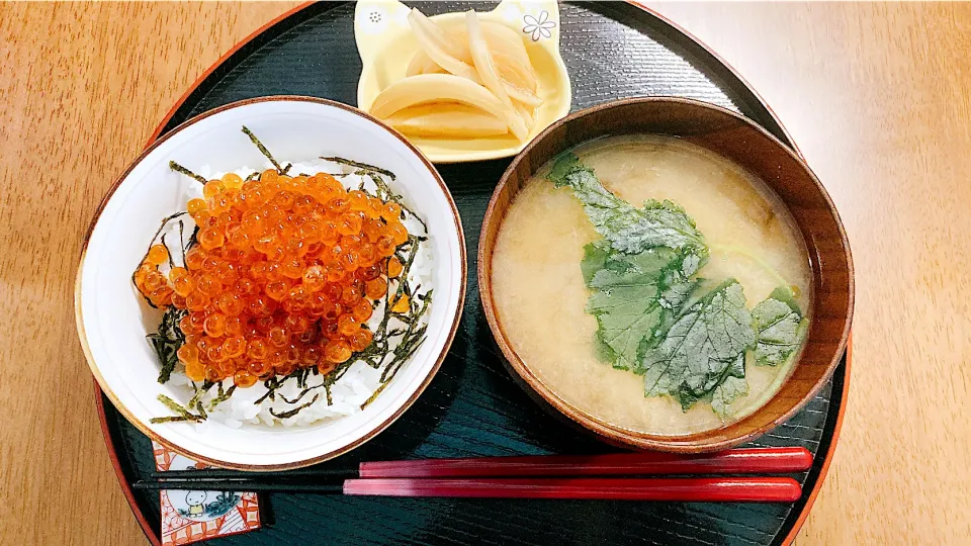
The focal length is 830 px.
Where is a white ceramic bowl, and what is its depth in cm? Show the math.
Pixel: (166, 197)
Opposite edges: (102, 385), (415, 149)
Apparent size = √((415 - 102)² + (385 - 149)²) = 392 px
Physical size ≈ 12.4 cm
Depth = focal length · physical size / apparent size = 830 · 12.4 / 392 = 26.3 cm
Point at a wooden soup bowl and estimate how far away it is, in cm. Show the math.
Pixel: (764, 167)
Opposite edges: (545, 130), (836, 364)
Apparent size = √((836 - 545)² + (364 - 130)²) = 373 px
Physical size ≈ 11.7 cm
Depth = focal length · physical size / apparent size = 830 · 11.7 / 373 = 26.0 cm
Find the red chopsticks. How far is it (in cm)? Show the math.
Pixel: (532, 478)
Opposite edges: (138, 483), (810, 463)
Apparent size = √((810 - 138)² + (483 - 463)²) = 672 px
Physical size ≈ 21.8 cm
Depth = focal length · physical size / apparent size = 830 · 21.8 / 672 = 26.9 cm
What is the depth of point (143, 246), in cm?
27.3
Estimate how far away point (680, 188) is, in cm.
27.8
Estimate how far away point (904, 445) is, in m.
0.307
